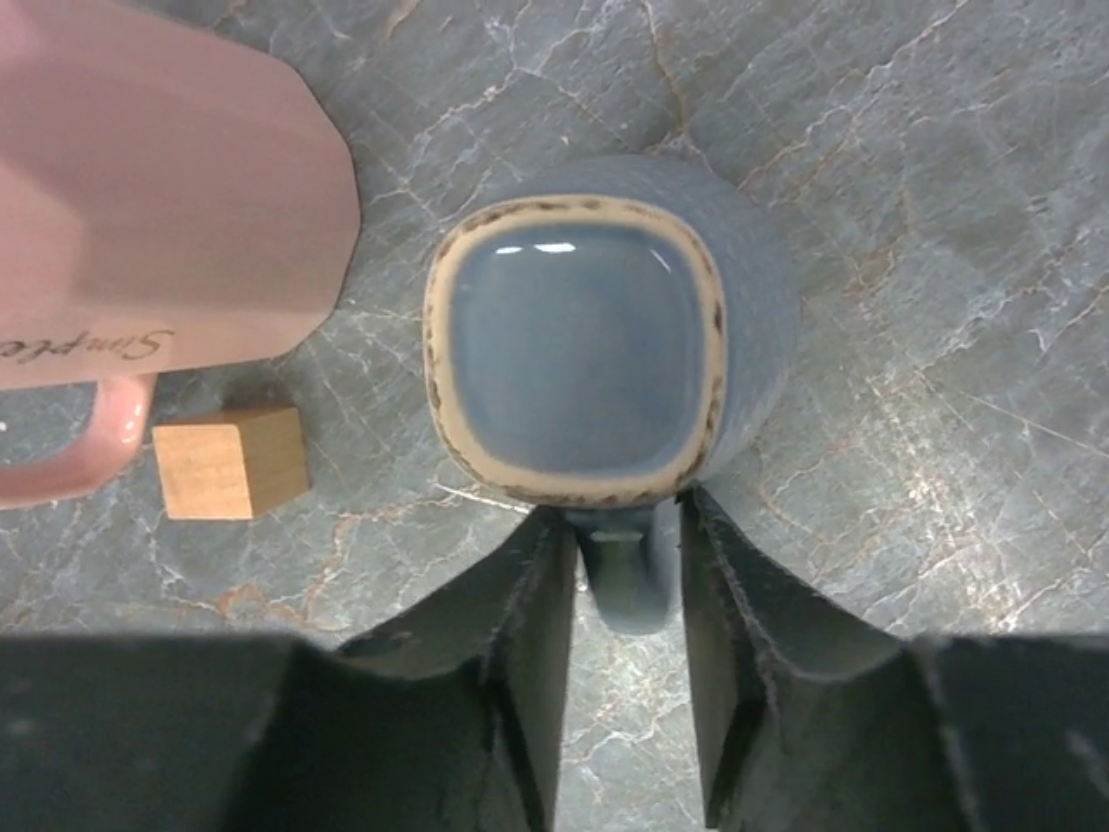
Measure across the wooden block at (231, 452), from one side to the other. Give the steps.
Physical size ≈ 2.7 cm
Edge pixels: (224, 413), (244, 521)
Size in pixels = √((244 - 224)² + (521 - 413)²) = 110 px
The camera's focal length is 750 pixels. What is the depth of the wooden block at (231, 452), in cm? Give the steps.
Distance = focal length × physical size / size in pixels = 750 × 2.7 / 110 = 18.4 cm
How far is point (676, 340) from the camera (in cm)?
10.5
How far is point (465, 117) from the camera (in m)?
0.185
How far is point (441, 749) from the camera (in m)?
0.052
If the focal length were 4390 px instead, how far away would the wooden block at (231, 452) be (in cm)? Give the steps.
Distance = focal length × physical size / size in pixels = 4390 × 2.7 / 110 = 107.8 cm
